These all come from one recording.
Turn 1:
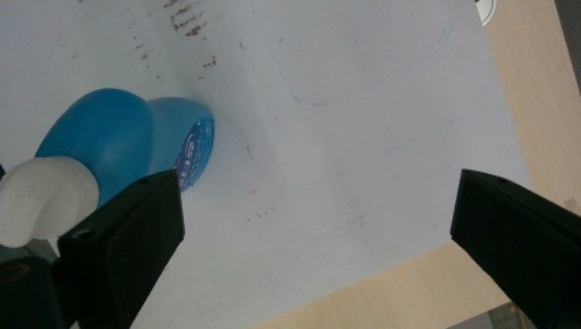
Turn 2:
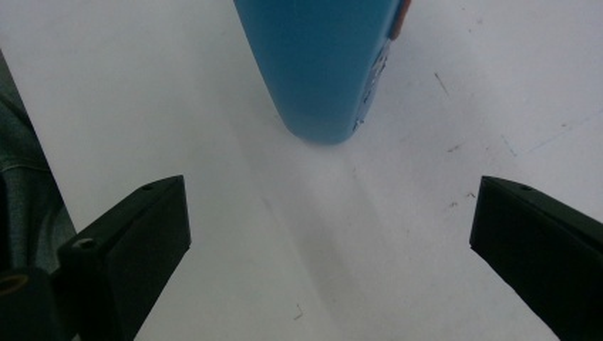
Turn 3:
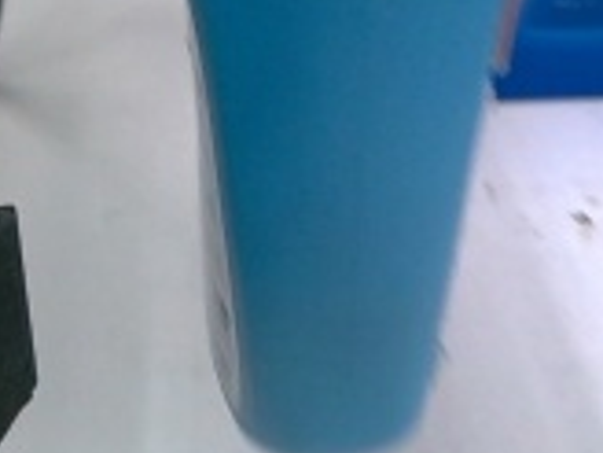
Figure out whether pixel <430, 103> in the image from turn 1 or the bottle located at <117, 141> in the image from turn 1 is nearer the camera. the bottle located at <117, 141> in the image from turn 1
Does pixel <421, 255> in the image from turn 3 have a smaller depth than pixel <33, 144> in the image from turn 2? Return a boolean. true
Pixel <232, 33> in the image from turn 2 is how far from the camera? 196 mm
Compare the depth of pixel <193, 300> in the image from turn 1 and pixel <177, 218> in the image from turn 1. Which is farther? pixel <193, 300> in the image from turn 1
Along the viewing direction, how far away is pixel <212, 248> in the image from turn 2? 181 mm
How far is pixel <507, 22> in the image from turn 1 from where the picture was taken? 302 mm
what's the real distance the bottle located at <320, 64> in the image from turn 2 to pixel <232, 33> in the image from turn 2 133 mm
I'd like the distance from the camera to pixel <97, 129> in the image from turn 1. 140 mm
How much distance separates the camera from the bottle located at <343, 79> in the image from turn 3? 97 mm
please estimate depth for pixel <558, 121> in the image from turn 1 320 mm
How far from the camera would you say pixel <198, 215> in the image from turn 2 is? 184 mm
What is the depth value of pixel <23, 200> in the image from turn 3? 327 mm
